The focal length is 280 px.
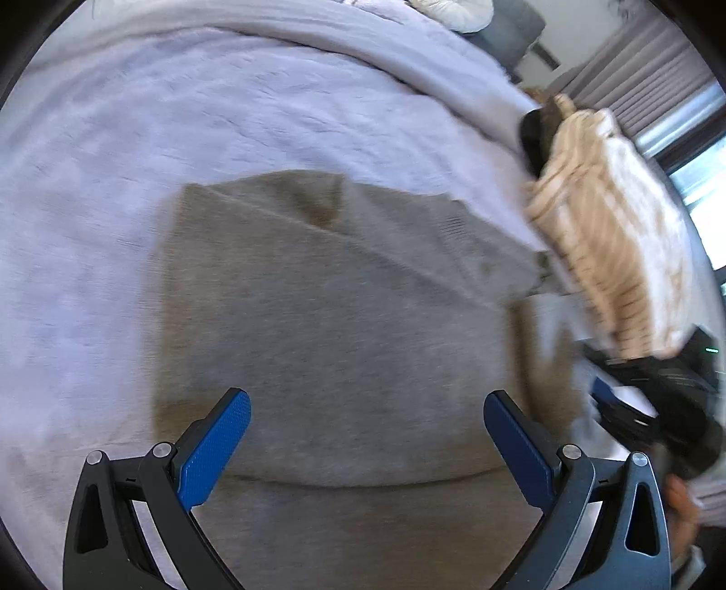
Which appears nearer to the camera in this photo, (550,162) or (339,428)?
(339,428)

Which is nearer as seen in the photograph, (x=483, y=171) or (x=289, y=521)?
(x=289, y=521)

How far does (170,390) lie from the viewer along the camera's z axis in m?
0.108

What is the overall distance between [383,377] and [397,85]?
14.93 inches

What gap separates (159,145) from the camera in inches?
5.63

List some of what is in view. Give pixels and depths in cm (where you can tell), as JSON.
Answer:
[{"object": "grey-brown knitted sweater", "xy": [336, 318], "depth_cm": 15.4}, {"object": "cream striped knit", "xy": [608, 236]}, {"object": "pale lilac bed cover", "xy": [182, 100], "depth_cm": 16.2}]

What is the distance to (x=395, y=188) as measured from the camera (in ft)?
0.675

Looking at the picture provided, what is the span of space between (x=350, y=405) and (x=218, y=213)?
0.132 metres

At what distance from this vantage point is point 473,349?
185mm

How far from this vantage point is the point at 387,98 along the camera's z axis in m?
0.273

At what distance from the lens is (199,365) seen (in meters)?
0.117

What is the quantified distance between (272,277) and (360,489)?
0.413 ft

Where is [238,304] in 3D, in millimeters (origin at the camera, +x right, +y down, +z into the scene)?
(-65, -1, 134)

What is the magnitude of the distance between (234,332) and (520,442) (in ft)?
0.433

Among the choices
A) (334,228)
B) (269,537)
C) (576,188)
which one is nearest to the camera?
(269,537)

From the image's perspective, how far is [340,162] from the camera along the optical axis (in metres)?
0.201

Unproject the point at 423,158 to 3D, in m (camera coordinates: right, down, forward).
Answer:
(0.058, -0.148, 0.248)

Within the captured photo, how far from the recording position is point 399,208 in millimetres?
200
